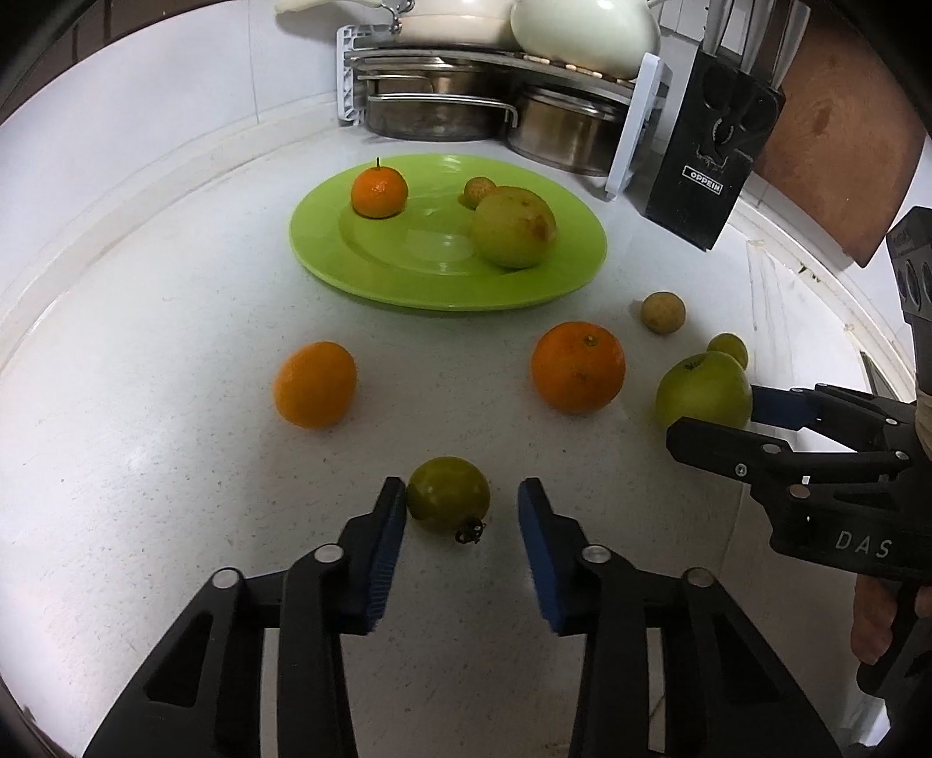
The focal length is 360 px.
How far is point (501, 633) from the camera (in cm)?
10.8
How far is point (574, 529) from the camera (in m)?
0.09
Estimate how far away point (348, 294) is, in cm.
19.3
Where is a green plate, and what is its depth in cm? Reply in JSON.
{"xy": [372, 274], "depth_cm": 18.3}
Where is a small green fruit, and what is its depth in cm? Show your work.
Position in the image: (448, 494)
Endpoints: (432, 459), (461, 525)
Span in the image = √((461 - 432)² + (525 - 459)²) = 72 px
True span ≈ 2.4 cm
Depth = focal length · true span / span in the image = 360 · 2.4 / 72 = 12.0 cm
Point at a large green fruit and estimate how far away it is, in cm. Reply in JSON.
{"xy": [513, 226], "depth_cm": 17.3}
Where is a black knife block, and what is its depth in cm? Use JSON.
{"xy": [711, 158], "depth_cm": 21.8}
